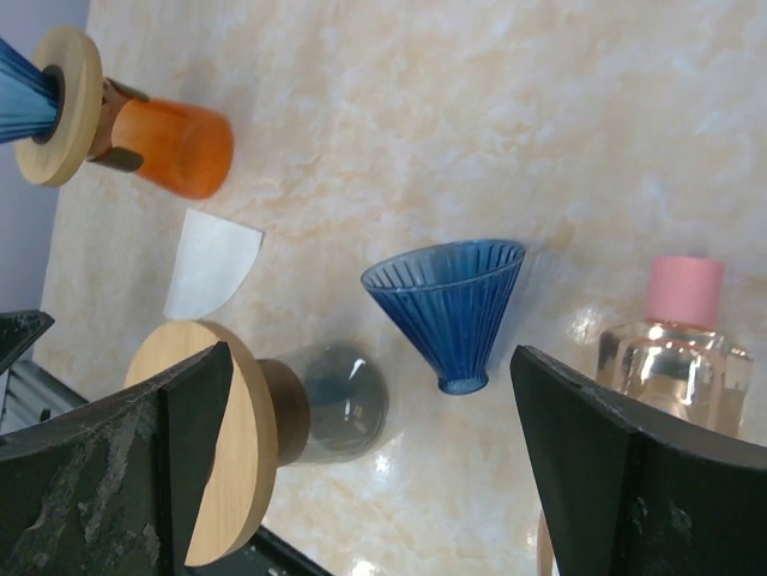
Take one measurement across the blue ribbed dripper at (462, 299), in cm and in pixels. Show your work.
Actual span ~ 7.9 cm
Endpoints: (410, 339), (525, 253)
Span in the image = sqrt((525 - 410)**2 + (339 - 253)**2) = 144 px
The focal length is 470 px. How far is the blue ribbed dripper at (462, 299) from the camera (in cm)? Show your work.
Distance = focal length * actual span / span in the image = 470 * 7.9 / 144 = 25.8 cm
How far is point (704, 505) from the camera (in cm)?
6.3
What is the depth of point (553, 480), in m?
0.116
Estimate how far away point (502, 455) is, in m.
0.290
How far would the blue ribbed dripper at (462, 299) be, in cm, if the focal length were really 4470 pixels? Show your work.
Distance = focal length * actual span / span in the image = 4470 * 7.9 / 144 = 245.2 cm
